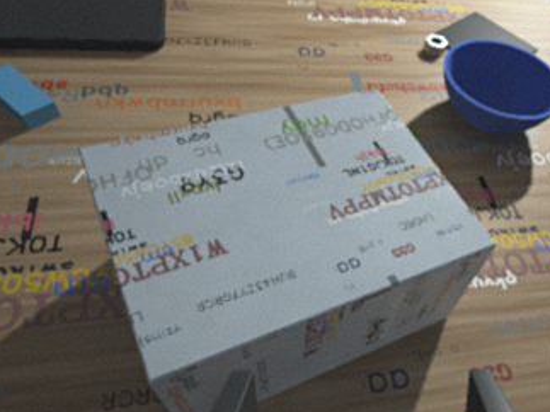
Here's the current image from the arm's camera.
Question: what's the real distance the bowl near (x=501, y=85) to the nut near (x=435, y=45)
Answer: Around 65 mm.

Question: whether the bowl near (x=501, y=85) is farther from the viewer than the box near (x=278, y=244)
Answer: yes

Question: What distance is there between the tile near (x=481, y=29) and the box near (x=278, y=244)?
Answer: 341 mm or so.

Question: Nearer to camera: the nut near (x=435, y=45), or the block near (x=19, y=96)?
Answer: Should be the block.

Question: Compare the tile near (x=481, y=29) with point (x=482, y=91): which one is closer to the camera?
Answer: Point (x=482, y=91) is closest.

